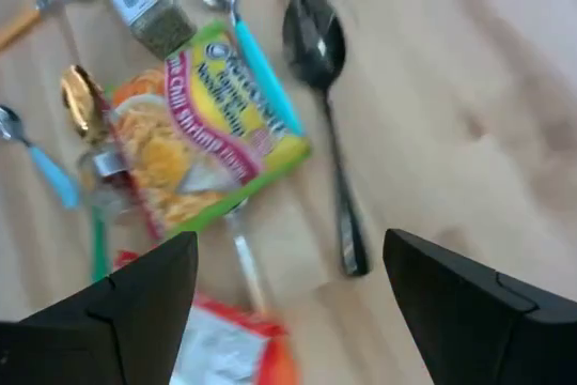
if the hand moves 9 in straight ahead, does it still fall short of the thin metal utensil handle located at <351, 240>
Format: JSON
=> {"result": false}
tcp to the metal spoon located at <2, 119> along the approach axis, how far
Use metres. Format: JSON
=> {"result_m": 0.230}
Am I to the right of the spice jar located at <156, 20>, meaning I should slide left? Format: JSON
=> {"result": true}
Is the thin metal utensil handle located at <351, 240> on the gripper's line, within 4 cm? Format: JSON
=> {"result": false}
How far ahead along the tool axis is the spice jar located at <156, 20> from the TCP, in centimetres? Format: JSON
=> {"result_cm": 19.8}
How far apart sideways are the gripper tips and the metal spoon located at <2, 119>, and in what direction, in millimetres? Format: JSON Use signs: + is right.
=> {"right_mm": -257}
